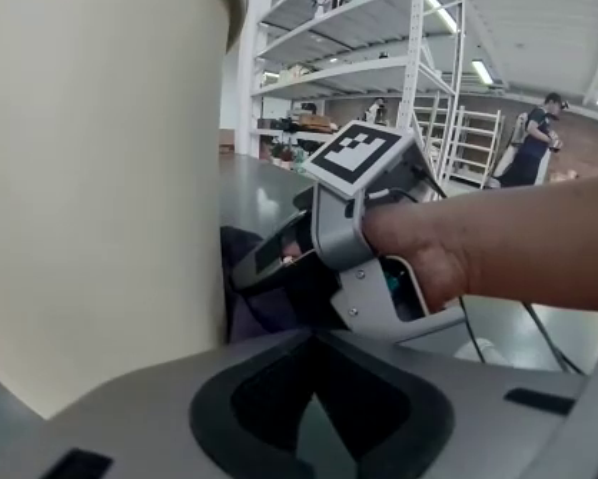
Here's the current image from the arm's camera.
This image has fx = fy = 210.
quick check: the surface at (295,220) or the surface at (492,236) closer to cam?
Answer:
surface at (492,236)
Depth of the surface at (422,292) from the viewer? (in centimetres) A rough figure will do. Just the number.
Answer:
11
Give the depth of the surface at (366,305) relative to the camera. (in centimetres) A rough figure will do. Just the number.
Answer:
11
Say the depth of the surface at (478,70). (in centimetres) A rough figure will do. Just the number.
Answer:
260
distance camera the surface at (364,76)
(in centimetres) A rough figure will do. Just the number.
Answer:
105
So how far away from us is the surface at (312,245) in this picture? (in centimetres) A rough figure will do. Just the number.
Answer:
15
